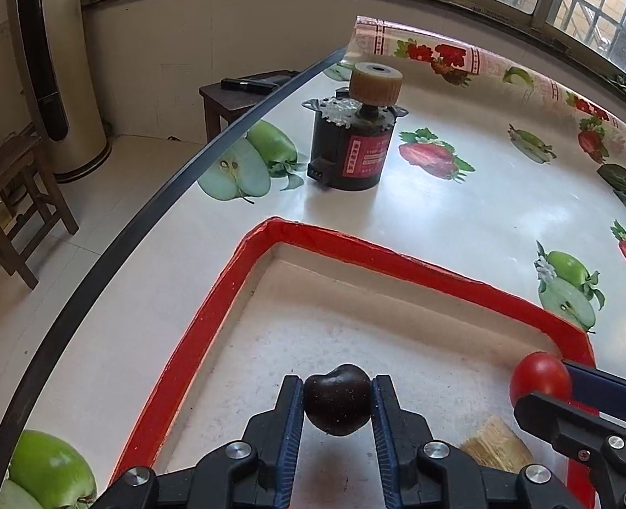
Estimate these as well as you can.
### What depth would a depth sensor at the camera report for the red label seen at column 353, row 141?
22.1cm

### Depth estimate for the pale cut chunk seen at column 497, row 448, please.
11.1cm

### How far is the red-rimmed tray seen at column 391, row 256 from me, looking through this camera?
17.2cm

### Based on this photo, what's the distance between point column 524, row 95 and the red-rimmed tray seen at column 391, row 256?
44.5cm

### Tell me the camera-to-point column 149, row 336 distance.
15.1cm

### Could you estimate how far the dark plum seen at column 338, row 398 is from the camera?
11.3cm

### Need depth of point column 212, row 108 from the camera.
101.7cm

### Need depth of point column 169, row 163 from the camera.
154.6cm

